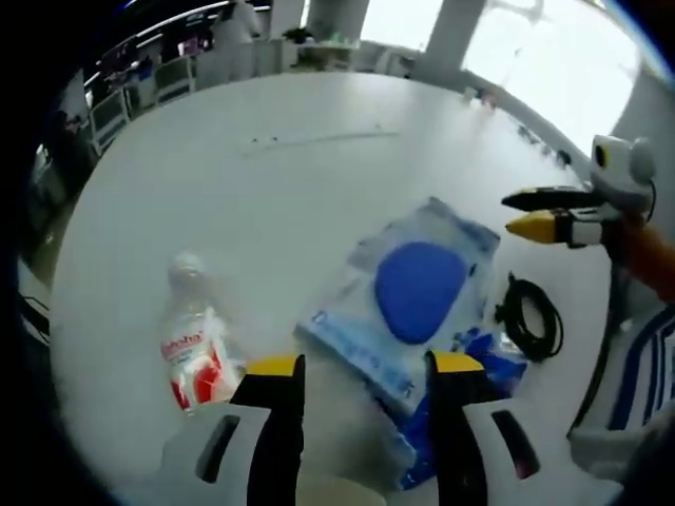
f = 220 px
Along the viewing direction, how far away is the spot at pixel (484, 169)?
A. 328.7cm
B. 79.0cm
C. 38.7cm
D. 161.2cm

C

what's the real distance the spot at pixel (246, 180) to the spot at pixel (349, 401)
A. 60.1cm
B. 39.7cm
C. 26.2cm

C

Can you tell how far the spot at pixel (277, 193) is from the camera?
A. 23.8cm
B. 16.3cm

A

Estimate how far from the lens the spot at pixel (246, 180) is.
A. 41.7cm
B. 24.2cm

B

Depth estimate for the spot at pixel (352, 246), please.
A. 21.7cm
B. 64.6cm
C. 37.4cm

A

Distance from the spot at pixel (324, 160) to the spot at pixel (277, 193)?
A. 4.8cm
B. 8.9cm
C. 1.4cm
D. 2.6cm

B

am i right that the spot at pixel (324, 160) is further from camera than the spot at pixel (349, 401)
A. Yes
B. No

A

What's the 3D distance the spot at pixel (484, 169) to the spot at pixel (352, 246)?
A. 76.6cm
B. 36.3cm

B

